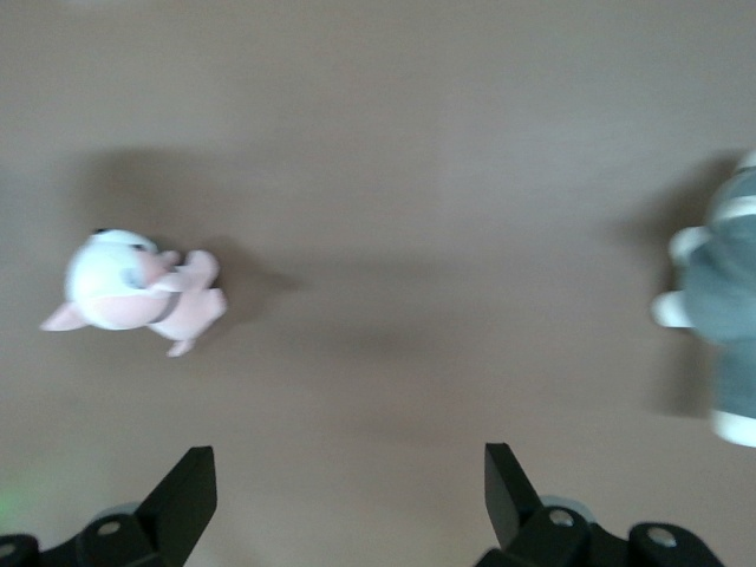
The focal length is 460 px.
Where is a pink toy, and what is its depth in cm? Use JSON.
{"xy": [122, 284], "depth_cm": 47.9}
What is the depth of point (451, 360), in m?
0.574
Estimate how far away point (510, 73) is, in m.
0.503
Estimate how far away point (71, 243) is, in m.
0.681
